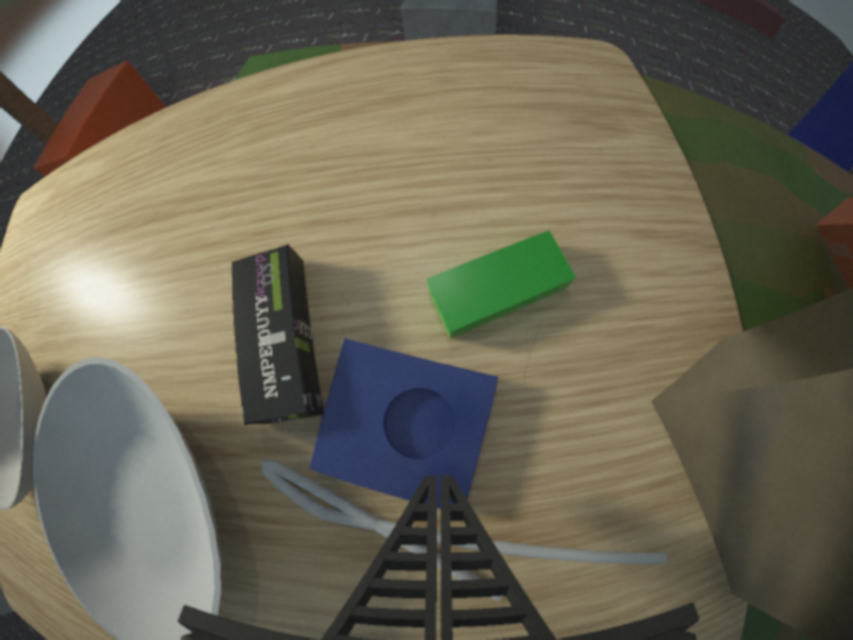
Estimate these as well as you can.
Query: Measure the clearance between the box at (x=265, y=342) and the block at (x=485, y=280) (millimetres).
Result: 53
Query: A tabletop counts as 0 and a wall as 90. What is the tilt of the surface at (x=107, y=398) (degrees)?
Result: 43
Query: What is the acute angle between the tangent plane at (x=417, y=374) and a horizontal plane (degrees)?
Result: 0
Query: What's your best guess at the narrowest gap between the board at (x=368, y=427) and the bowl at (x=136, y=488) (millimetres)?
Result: 42
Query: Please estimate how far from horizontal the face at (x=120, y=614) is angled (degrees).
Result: 51
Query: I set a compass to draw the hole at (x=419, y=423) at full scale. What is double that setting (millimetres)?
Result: 27
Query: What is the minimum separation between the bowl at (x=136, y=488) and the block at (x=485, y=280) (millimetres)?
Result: 109
